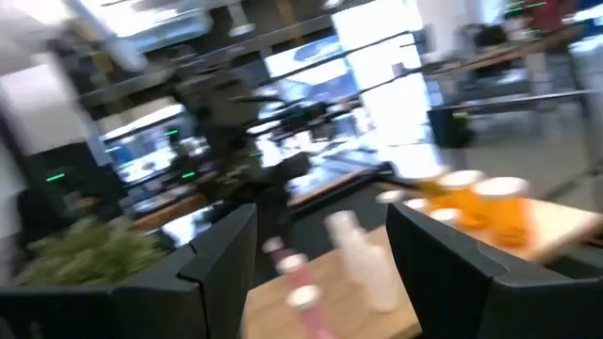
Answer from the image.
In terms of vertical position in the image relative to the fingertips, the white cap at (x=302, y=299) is further down.
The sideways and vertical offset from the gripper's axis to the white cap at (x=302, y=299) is 0 inches left and 8 inches down.
